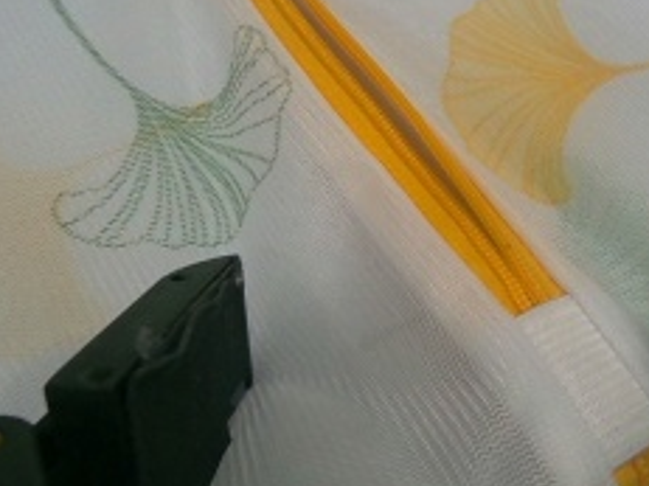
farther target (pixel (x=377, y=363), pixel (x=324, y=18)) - pixel (x=324, y=18)
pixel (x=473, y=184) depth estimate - 95 mm
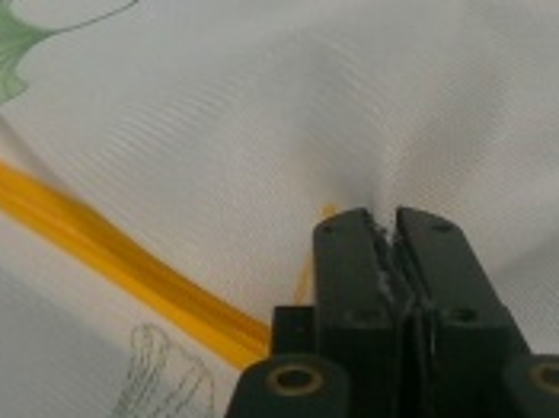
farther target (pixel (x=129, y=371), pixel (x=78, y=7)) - pixel (x=78, y=7)
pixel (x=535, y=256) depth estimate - 172 mm
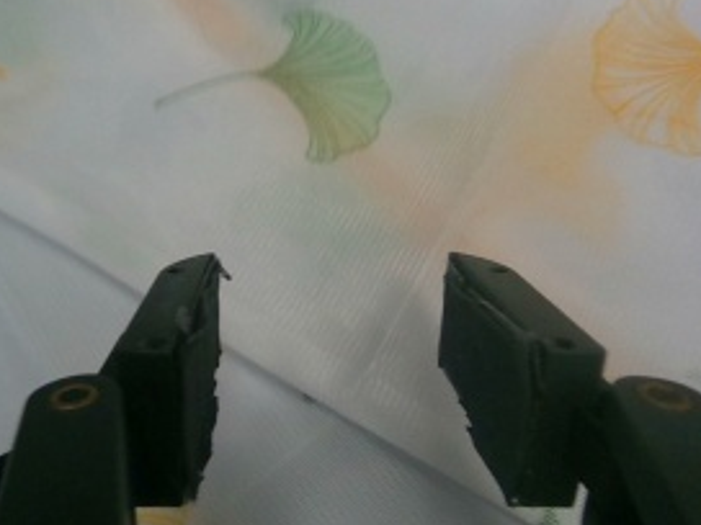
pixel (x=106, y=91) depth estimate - 185 mm
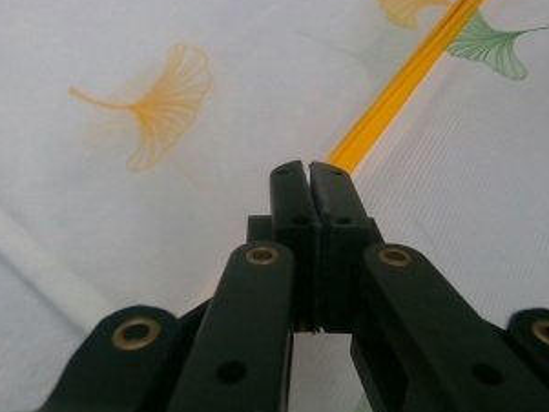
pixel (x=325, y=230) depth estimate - 84 mm
